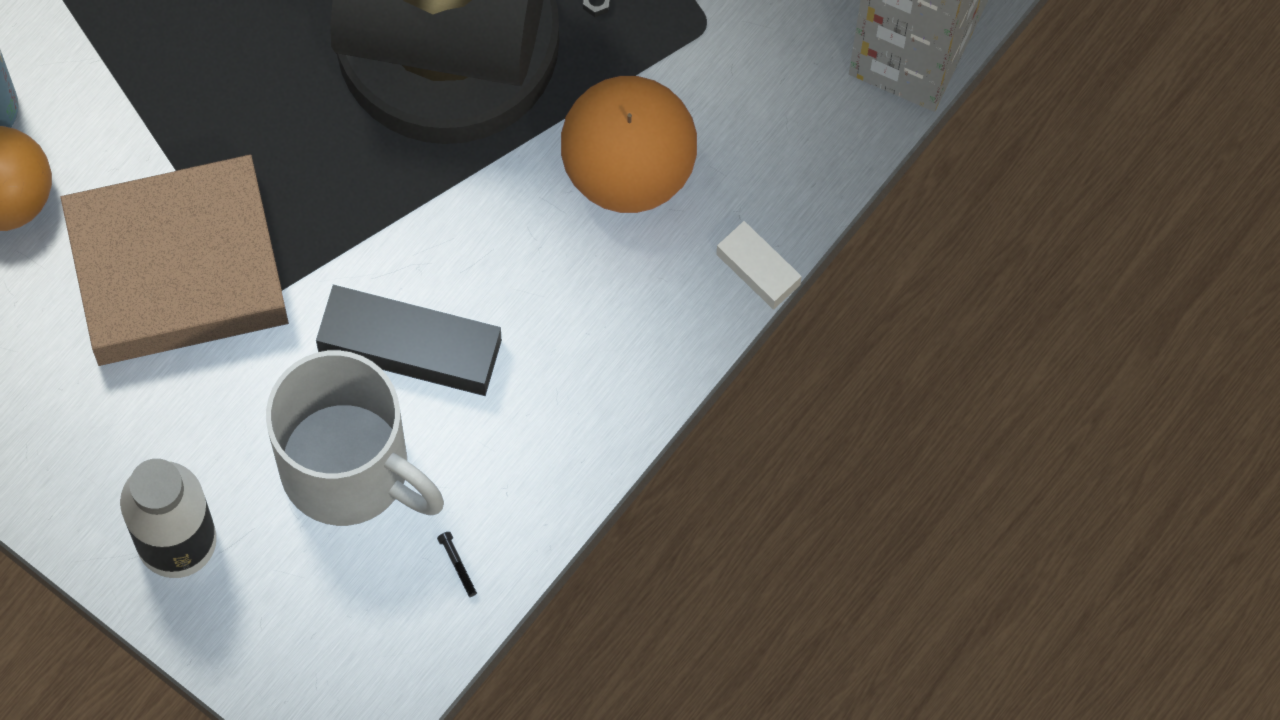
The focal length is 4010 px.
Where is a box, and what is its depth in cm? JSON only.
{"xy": [174, 260], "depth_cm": 242.6}
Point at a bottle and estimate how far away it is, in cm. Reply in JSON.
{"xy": [168, 518], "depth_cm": 231.0}
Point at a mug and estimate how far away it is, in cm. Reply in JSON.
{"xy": [343, 441], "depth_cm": 242.5}
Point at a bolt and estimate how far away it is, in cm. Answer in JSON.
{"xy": [457, 562], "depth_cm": 240.0}
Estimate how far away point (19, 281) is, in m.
2.46
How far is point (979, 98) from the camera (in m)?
3.47
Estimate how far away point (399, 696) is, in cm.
238.1
